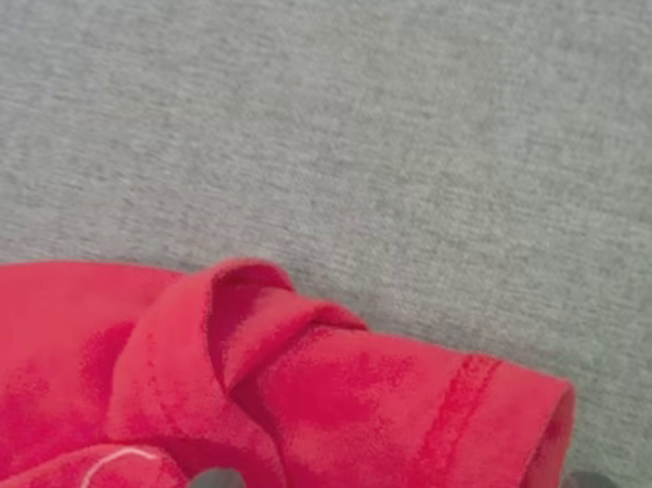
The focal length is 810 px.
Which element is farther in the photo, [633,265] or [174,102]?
[174,102]

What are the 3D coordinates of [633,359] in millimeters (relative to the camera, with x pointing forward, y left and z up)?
(138, -54, -20)

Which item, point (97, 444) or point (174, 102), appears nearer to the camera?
point (97, 444)

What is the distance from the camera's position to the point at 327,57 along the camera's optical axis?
18.2 cm

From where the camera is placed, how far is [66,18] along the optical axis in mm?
209

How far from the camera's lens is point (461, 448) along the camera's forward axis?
0.379ft

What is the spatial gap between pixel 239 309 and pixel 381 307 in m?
0.03

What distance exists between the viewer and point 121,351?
13.9 centimetres

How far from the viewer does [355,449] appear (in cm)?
12.1

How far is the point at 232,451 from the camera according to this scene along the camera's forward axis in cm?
12.4

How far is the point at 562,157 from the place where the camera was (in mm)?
157

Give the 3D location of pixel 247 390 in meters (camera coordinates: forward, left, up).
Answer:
(0.131, 0.013, -0.024)

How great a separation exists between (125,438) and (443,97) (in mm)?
91

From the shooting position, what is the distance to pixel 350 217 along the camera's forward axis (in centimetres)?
16.5

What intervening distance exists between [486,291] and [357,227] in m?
0.03

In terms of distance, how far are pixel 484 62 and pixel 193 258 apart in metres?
0.07

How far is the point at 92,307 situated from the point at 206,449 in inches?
1.46

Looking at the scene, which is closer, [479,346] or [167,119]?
[479,346]

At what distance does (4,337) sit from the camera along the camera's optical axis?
149 millimetres

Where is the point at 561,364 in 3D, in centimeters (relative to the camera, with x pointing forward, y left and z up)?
(14.1, -4.2, -2.1)

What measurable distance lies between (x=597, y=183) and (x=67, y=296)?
9.9 centimetres
